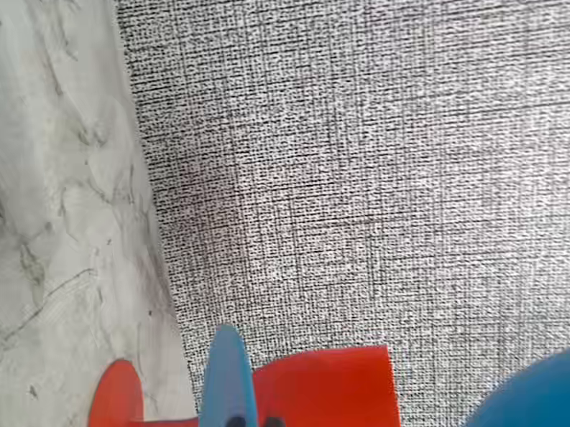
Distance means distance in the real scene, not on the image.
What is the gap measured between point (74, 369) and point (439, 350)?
1.118 ft

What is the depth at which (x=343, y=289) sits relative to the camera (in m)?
0.46

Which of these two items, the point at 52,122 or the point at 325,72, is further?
the point at 325,72

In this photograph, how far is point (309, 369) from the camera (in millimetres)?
274

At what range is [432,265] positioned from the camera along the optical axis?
1.476 feet

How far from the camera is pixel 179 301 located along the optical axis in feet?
1.48

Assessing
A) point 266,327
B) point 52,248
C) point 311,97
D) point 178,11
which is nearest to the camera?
point 52,248

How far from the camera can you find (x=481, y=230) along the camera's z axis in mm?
432

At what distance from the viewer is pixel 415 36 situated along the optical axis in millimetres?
372

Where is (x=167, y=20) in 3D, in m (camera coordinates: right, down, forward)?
(-0.092, -0.143, 0.360)

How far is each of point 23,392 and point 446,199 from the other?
342mm

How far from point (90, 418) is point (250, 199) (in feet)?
0.69

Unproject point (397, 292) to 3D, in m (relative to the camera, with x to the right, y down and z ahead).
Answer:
(0.100, 0.065, 0.462)

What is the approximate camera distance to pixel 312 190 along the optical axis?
42.5 cm

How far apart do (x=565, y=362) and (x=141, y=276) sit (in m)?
0.30

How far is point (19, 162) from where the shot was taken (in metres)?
0.22

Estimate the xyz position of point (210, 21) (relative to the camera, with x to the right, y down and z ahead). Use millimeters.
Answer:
(-59, -143, 366)

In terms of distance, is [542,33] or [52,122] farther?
[542,33]

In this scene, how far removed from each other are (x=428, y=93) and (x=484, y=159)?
70mm

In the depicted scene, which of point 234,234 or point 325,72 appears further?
point 234,234

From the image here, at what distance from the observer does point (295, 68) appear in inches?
15.15

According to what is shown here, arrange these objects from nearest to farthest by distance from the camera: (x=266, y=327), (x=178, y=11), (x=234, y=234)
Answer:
(x=178, y=11), (x=234, y=234), (x=266, y=327)

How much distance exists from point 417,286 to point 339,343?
9.0cm
